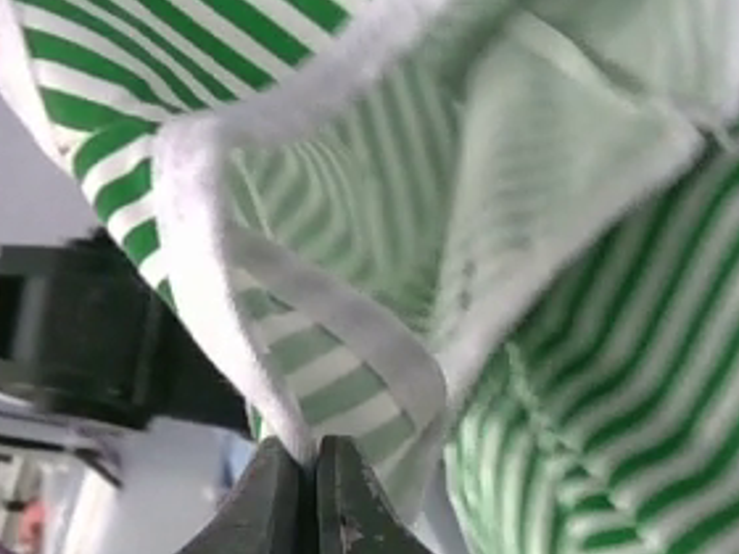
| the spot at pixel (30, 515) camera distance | 1195 mm |
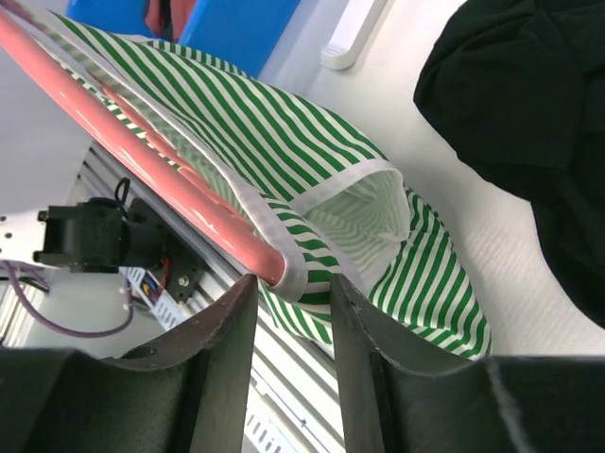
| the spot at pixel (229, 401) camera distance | 89 mm |
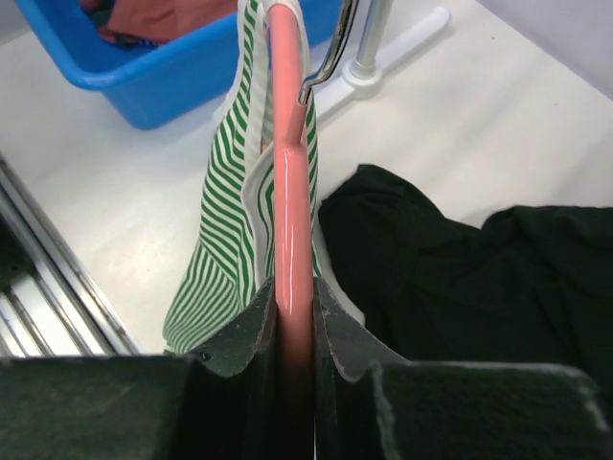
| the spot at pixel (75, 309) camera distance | 396 mm |
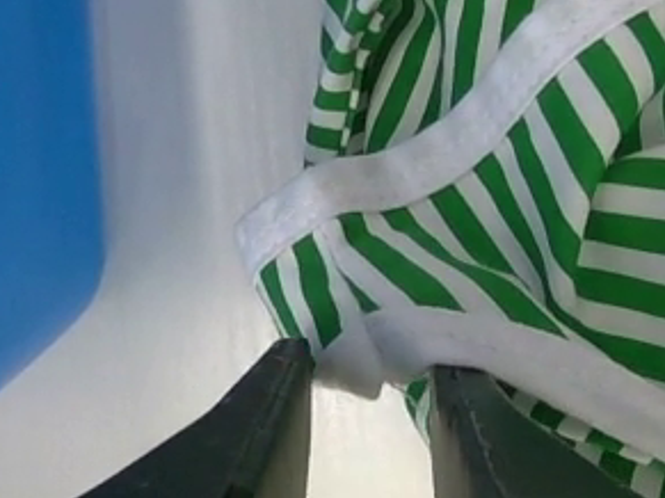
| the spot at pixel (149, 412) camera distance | 262 mm |
